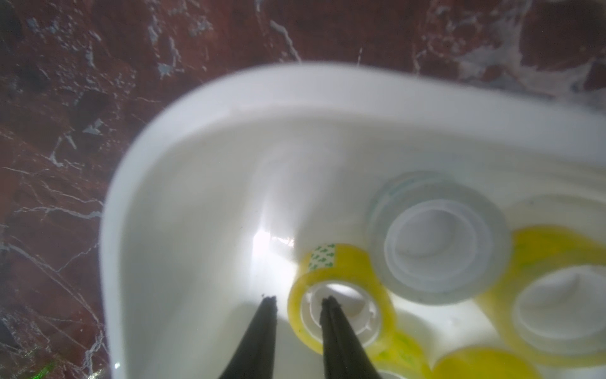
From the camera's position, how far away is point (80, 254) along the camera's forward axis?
157 millimetres

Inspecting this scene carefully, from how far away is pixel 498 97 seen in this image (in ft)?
0.261

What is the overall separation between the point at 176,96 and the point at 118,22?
0.137ft

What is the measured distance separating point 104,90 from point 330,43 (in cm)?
12.1

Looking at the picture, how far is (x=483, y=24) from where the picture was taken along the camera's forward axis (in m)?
0.075

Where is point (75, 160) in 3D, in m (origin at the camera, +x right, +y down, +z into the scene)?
(-0.140, -0.015, 0.133)

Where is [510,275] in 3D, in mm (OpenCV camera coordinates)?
(81, 32, 81)

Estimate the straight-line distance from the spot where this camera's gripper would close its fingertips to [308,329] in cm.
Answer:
1.4

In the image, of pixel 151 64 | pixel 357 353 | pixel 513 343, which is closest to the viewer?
pixel 357 353

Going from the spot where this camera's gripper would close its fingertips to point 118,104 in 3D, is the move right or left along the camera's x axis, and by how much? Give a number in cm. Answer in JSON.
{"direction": "left", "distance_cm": 9.8}

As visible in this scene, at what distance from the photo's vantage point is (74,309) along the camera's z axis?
7.00 inches

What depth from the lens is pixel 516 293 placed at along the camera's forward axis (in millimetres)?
79

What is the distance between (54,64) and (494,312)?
0.243 m

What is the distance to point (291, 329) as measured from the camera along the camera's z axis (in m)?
0.126

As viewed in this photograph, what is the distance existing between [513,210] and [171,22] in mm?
166

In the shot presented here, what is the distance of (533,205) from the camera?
0.276 feet

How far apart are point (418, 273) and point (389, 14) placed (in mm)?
95

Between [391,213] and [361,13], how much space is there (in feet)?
0.240

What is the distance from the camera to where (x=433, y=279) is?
86mm

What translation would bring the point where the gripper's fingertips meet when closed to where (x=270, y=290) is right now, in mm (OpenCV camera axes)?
(-16, 5, 26)

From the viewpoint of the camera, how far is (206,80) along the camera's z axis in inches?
4.00

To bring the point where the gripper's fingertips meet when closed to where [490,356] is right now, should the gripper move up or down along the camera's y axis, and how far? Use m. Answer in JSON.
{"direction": "down", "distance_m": 0.025}

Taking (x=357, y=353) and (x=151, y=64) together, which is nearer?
(x=357, y=353)

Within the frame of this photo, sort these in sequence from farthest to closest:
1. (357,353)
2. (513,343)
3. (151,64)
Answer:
(151,64)
(513,343)
(357,353)

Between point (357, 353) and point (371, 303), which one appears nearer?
point (357, 353)

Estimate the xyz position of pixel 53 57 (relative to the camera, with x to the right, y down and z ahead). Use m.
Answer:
(-0.134, -0.066, 0.117)

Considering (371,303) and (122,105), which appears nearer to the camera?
(371,303)
